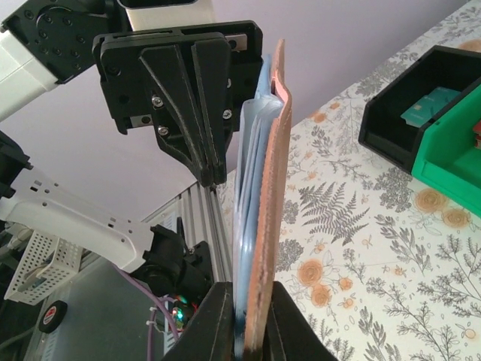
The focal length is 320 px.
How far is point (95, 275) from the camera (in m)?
0.837
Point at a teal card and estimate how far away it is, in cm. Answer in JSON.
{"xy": [428, 105], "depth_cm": 50.9}
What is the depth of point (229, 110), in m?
0.205
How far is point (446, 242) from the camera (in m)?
0.391
